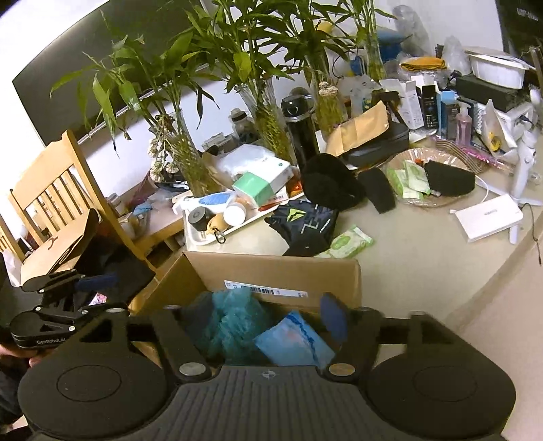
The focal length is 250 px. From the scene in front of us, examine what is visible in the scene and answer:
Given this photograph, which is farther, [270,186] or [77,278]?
[270,186]

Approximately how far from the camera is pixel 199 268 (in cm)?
39.3

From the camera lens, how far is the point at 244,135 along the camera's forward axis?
39.92 inches

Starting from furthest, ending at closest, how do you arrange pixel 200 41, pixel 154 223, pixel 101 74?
pixel 154 223 → pixel 200 41 → pixel 101 74

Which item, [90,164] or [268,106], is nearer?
[268,106]

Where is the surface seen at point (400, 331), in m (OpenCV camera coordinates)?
(0.045, 0.032, 0.075)

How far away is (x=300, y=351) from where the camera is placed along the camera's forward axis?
31.9cm

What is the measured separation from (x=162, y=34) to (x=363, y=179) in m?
1.008

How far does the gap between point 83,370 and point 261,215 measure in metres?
0.598

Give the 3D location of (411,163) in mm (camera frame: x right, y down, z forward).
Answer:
(358, -184, 547)

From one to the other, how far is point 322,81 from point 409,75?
1.498 feet

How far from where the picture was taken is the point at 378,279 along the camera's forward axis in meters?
0.432

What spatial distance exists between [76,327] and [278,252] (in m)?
0.427

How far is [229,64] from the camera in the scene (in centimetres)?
56.7

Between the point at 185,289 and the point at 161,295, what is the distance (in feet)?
0.162

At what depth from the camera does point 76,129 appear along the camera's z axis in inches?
33.91

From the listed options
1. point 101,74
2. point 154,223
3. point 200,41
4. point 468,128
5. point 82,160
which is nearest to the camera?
point 101,74

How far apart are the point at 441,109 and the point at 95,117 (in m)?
1.387

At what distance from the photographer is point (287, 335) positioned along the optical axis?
0.332 metres

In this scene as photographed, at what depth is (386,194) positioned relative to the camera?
0.519 m

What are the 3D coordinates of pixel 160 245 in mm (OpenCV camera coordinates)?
(-486, 38, 1071)

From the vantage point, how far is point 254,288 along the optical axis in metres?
0.364
